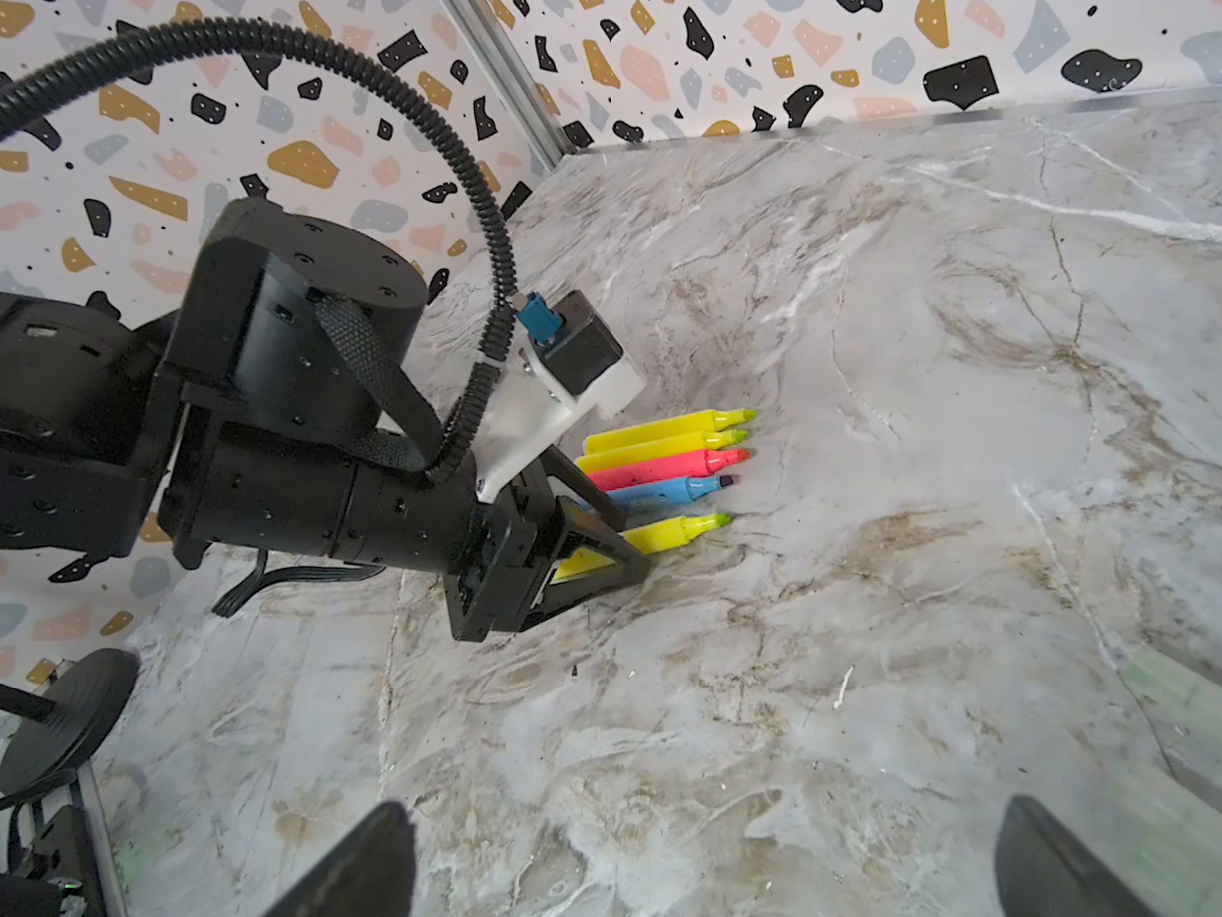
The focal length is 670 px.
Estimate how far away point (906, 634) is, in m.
0.292
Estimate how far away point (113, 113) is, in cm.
58.9
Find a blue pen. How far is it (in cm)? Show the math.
Pixel: (677, 492)
Endpoints: (614, 502), (735, 481)
Size in the image = √((735 − 614)² + (502 − 481)²) = 123 px
Actual size ≈ 7.5 cm
Distance from the camera = focal length × actual size / size in the image = 670 × 7.5 / 123 = 40.9 cm
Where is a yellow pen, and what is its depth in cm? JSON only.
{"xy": [704, 421], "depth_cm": 41.1}
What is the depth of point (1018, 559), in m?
0.290
